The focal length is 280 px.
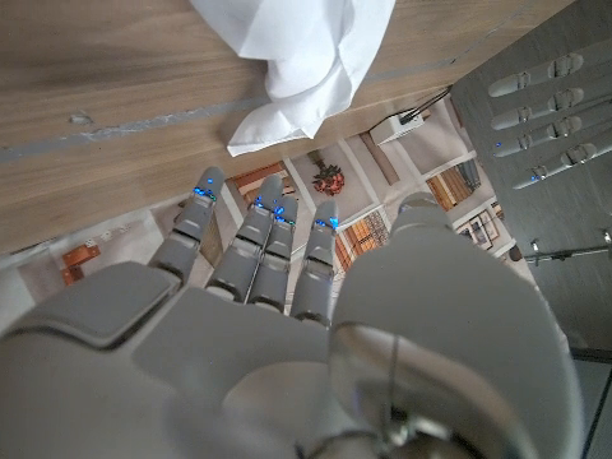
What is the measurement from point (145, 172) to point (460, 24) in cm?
45.7

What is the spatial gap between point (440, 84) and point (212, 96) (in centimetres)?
66.3

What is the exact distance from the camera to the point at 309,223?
2.018ft

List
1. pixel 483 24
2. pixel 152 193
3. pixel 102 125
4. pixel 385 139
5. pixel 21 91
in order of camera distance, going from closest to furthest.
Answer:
pixel 21 91
pixel 102 125
pixel 152 193
pixel 483 24
pixel 385 139

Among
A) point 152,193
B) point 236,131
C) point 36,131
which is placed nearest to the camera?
point 36,131

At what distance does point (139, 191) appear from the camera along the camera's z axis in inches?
14.51

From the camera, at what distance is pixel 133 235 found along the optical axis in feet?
1.412

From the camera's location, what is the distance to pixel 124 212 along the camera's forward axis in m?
0.416

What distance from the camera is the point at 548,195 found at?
2.615 m

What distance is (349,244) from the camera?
26.05 inches

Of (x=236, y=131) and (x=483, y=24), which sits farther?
(x=483, y=24)

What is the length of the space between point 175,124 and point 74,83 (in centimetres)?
10.2

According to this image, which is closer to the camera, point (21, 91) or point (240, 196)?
point (21, 91)

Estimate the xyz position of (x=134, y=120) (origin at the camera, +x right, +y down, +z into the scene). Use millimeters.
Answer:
(-141, -83, 217)

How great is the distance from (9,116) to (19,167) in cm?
7.0

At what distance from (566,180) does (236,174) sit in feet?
9.468

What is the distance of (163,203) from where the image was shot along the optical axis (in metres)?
0.463

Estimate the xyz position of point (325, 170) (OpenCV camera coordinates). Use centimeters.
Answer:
(4.2, -12.9, 67.8)

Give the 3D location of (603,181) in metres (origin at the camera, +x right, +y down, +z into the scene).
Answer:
(2.097, -0.312, 2.337)

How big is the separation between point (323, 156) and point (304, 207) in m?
0.140

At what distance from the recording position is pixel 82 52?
0.139m

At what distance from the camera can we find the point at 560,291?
2932 mm

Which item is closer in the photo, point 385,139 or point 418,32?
point 418,32
